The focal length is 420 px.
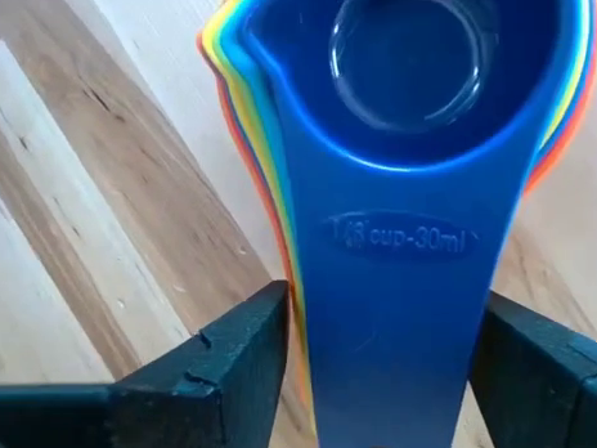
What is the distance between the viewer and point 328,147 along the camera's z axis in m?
0.070

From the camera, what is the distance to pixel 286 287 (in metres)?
0.098

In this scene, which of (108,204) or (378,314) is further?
(108,204)

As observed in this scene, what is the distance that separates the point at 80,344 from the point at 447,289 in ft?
0.570

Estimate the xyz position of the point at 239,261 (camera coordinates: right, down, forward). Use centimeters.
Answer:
(-2.2, 1.5, 16.5)

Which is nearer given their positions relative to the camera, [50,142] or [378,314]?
[378,314]

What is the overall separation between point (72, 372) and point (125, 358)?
0.096 ft

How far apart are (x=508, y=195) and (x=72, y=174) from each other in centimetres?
17.5

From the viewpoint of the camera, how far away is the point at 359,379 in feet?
0.294

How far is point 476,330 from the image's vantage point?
7.9 centimetres

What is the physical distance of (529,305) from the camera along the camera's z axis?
0.136 meters

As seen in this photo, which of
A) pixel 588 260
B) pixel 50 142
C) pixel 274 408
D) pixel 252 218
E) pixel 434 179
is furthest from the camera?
pixel 50 142

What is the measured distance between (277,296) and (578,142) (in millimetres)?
110

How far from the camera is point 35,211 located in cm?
19.1

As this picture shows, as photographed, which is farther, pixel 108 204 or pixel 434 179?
pixel 108 204

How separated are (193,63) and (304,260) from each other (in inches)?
4.55

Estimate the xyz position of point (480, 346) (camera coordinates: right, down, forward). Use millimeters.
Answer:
(39, 26, 85)

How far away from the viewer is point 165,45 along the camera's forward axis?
0.166m

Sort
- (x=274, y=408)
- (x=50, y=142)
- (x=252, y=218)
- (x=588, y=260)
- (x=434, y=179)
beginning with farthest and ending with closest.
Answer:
(x=50, y=142), (x=252, y=218), (x=588, y=260), (x=274, y=408), (x=434, y=179)

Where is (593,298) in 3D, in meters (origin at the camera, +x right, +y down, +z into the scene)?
(0.099, 0.025, 0.130)

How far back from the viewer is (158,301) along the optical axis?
17.8 centimetres

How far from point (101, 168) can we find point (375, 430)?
0.148 meters

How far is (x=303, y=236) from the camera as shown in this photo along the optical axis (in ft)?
0.253
